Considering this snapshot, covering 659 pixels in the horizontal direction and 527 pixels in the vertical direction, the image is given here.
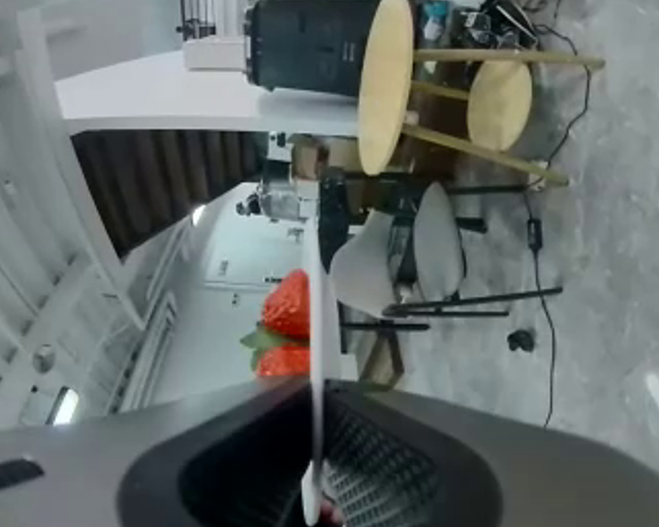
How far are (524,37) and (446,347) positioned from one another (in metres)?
1.648

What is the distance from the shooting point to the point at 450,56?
2.438 ft

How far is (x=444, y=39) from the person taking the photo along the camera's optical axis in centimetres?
114.3

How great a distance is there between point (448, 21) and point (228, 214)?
3998mm

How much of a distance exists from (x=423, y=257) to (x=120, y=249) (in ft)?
8.066

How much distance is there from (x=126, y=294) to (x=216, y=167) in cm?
150.3

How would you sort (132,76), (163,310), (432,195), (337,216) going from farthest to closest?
(163,310), (132,76), (337,216), (432,195)

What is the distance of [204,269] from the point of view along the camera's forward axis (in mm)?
3967

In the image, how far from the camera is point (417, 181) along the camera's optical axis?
1.644m

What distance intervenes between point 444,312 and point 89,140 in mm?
2472

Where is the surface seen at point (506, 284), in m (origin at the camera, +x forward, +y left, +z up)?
(1.289, -0.782, -0.106)

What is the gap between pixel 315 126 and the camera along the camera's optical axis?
1.582 m

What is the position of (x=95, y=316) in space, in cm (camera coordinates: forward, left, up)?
(230.4, 201.4, -51.9)

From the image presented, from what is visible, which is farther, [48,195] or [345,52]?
[48,195]

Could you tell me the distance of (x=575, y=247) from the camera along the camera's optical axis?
2.961 feet

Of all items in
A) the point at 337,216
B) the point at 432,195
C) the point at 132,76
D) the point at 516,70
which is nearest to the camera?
the point at 516,70

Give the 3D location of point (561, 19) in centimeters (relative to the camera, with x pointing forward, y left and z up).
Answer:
(77.5, -87.5, 85.9)

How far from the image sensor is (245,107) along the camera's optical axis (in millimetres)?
1690

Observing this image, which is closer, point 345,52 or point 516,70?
point 516,70

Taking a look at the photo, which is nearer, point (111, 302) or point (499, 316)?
point (499, 316)

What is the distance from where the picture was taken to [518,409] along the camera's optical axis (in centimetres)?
115.8

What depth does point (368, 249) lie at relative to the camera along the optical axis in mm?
1365

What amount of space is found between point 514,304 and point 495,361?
0.983ft
